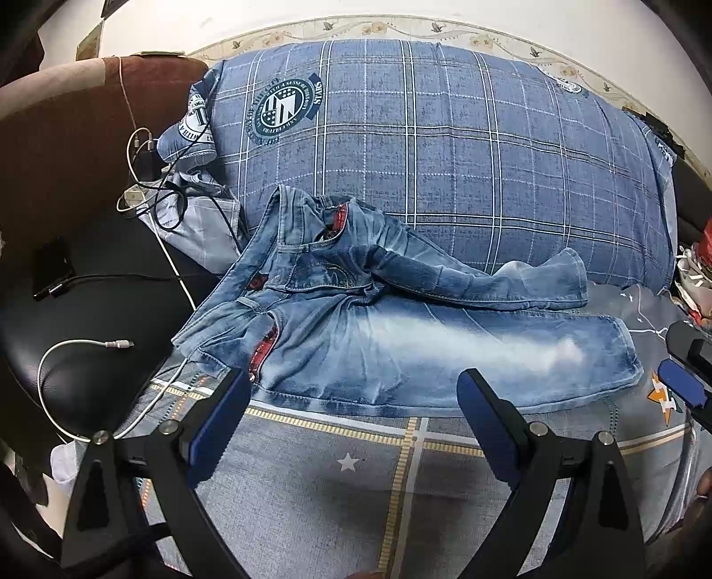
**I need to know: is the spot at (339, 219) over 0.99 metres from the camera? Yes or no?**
No

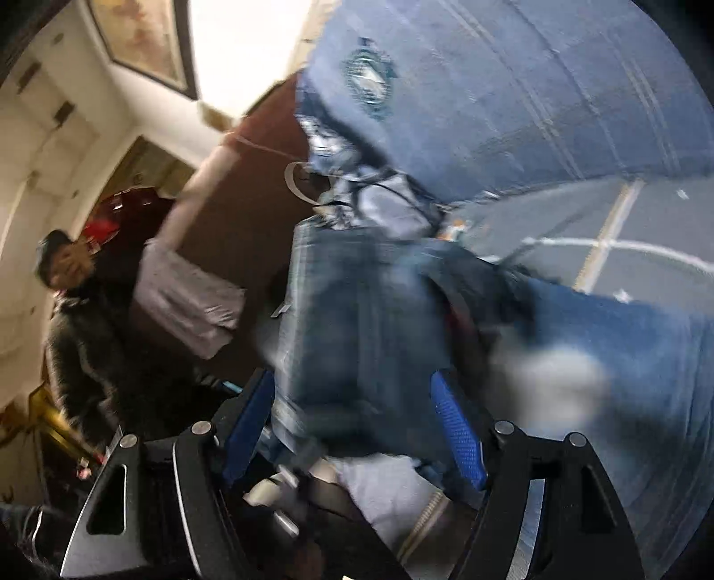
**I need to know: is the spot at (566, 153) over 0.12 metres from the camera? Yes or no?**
Yes

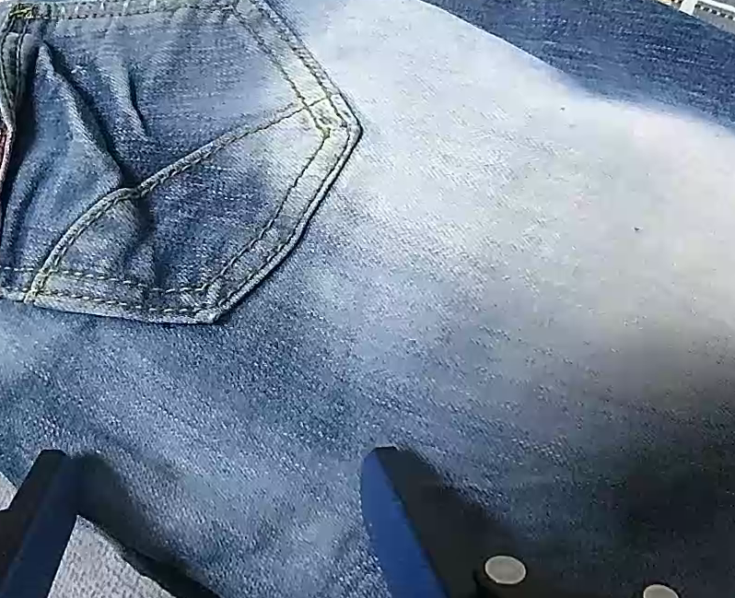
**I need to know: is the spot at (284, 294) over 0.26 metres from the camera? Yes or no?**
No

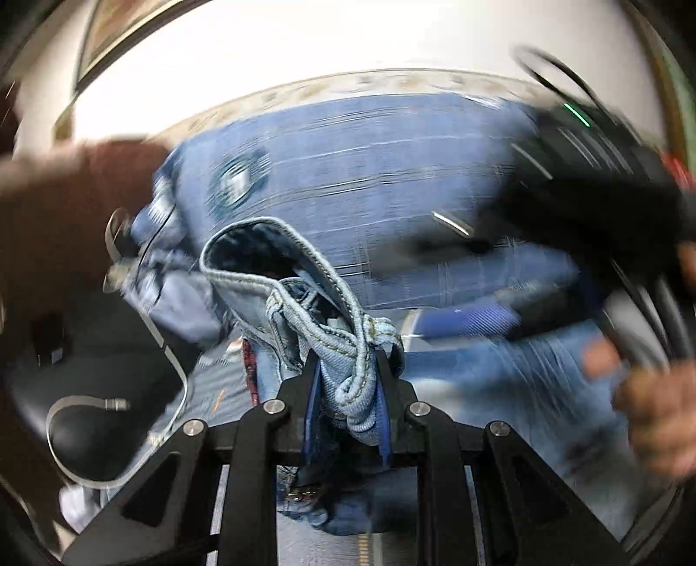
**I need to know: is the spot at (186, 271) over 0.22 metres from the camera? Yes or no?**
Yes

